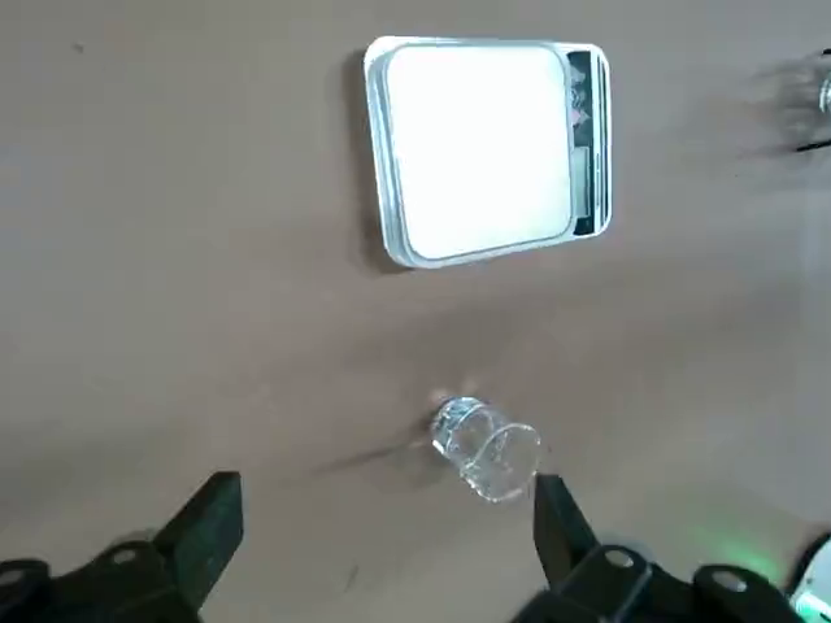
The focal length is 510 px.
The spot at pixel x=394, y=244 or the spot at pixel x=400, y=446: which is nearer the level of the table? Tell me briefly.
The spot at pixel x=400, y=446 is lower.
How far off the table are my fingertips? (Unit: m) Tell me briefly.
I'd estimate 0.209 m.
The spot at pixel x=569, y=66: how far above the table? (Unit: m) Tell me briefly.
It's 0.030 m up.
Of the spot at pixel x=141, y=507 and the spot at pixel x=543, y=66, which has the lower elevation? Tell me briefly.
It's the spot at pixel x=141, y=507.
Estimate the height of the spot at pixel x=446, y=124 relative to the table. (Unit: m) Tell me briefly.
Its height is 0.034 m.
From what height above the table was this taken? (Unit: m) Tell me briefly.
It's 0.343 m up.
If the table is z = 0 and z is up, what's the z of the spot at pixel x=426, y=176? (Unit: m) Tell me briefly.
Its height is 0.035 m.
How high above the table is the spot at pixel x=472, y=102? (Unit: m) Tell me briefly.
It's 0.033 m up.
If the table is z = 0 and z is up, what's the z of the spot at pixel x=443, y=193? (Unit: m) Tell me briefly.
It's 0.036 m up.
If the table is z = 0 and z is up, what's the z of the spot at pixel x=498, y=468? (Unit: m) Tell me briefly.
It's 0.053 m up.
